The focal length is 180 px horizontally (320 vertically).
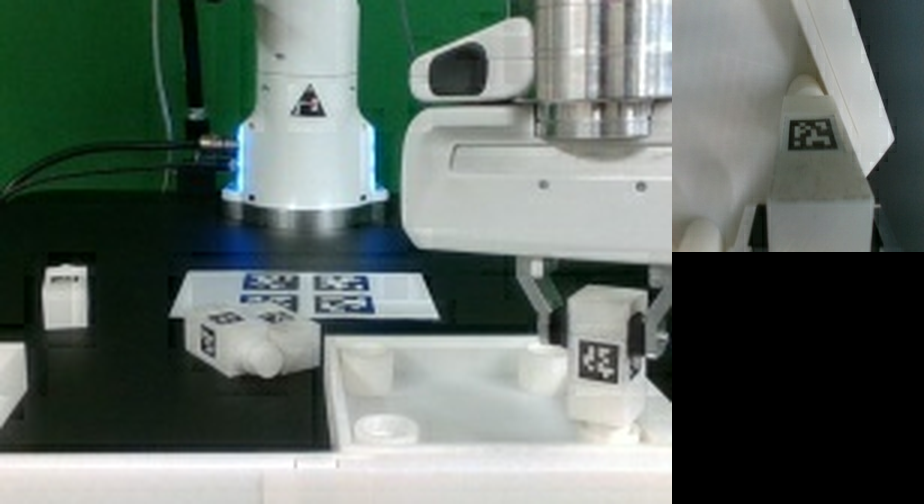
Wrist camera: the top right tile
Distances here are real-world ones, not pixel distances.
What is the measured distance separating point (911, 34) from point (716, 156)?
171 mm

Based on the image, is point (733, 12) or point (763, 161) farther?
point (763, 161)

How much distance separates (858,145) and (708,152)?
0.12 metres

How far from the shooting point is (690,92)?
0.14 meters

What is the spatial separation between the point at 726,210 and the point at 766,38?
0.09 meters

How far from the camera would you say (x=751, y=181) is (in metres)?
0.16

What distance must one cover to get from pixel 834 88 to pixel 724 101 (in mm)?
86

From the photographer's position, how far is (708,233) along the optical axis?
0.499 ft

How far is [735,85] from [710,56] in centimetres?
2.1

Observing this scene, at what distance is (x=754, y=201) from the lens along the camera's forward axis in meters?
0.16

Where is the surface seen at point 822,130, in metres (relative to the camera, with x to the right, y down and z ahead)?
(0.011, 0.002, 0.088)

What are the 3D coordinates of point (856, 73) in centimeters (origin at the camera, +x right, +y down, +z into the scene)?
(3.8, -1.9, 11.9)

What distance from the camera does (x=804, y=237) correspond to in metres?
0.06

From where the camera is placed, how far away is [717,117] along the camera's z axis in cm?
14.3

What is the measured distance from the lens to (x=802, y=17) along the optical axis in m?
0.11

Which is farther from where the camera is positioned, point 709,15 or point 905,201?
point 905,201

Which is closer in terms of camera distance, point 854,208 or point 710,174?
point 854,208

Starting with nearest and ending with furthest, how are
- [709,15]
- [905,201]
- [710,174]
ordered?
[709,15]
[710,174]
[905,201]

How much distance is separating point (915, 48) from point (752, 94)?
13.7cm

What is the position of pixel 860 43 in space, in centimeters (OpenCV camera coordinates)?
(3.9, -2.9, 11.6)

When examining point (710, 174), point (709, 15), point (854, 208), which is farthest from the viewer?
point (710, 174)

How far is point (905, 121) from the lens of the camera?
0.16m

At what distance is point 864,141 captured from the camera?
129 millimetres
